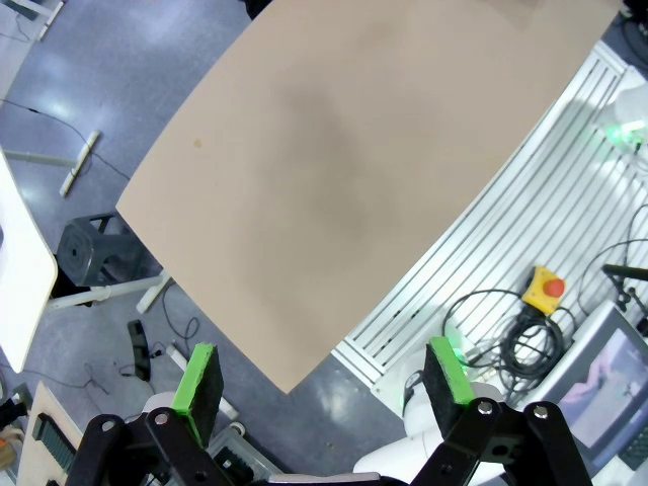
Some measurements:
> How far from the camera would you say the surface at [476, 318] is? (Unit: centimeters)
75.3 centimeters
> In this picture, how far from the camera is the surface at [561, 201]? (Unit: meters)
0.696 meters
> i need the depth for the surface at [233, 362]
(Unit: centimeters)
173.6 centimeters
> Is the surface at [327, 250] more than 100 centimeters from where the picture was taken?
no
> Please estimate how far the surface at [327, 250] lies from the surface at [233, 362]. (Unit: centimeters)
127.8 centimeters
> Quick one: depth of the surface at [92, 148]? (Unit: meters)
1.892 meters
